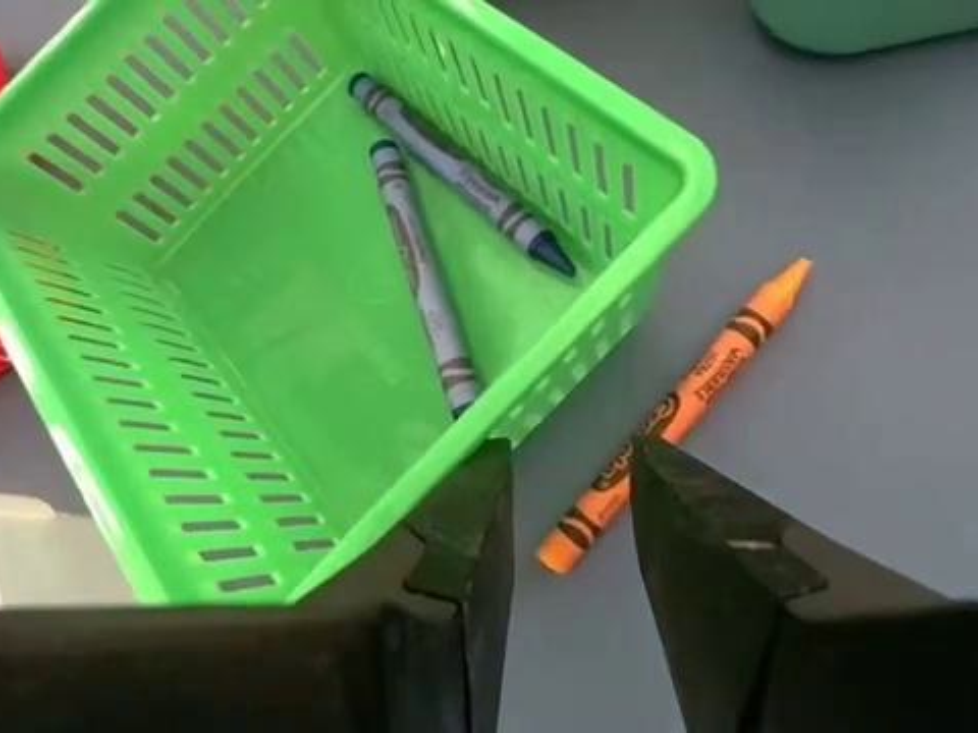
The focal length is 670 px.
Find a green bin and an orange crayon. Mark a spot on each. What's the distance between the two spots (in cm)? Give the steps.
Green bin: at (98, 324), depth ≈ 16.1 cm
Orange crayon: at (675, 414), depth ≈ 15.1 cm
Offset in the image plane ≈ 14.0 cm
Depth offset = 16.1 − 15.1 = 1.0 cm
Distance = √(offset in the image plane² + depth offset²) = √(14.0² + 1.0²) = 14.0 cm
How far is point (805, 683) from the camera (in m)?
0.05
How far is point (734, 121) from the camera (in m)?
0.17
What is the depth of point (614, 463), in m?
0.15
